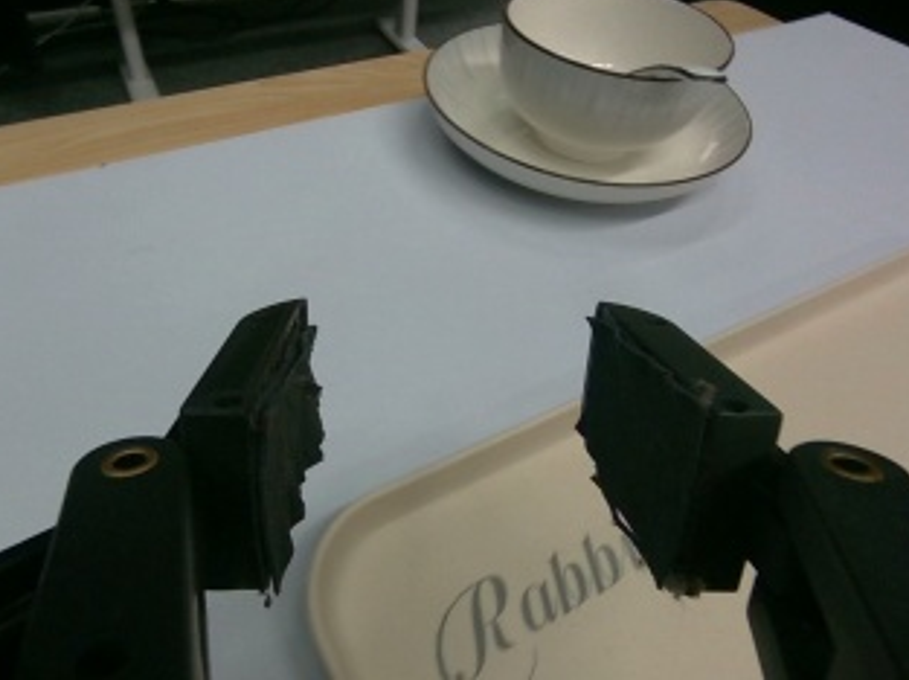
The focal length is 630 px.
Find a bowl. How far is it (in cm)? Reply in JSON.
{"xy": [602, 85], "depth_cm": 28.4}
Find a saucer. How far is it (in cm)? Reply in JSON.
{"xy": [692, 149], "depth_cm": 34.3}
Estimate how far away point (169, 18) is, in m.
1.897
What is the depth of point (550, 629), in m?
0.188
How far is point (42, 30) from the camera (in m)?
1.728
